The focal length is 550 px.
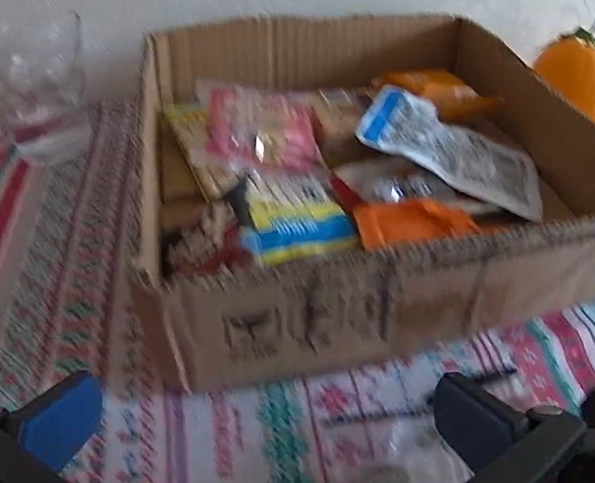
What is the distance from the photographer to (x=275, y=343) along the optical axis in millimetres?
210

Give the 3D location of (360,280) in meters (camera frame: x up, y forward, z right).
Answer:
(-0.014, 0.196, 0.023)

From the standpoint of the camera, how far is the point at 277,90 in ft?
1.329

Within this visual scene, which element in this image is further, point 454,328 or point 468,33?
point 468,33

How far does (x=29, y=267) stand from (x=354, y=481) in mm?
212

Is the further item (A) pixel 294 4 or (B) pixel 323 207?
(A) pixel 294 4

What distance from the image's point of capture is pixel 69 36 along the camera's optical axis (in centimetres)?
33.1

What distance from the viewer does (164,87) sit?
14.98 inches

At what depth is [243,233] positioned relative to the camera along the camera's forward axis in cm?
23.7

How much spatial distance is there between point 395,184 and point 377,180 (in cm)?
1.0

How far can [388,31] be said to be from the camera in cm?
39.4

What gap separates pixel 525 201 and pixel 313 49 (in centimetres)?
19.4

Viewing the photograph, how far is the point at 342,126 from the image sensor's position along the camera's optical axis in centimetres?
33.2

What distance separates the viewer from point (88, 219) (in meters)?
0.319

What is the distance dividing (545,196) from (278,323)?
8.26 inches

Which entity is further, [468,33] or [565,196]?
[468,33]

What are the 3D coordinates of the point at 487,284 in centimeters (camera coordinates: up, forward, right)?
(-1.8, 21.6, 7.9)

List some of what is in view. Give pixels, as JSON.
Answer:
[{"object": "clear glass vessel", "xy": [33, 87]}]
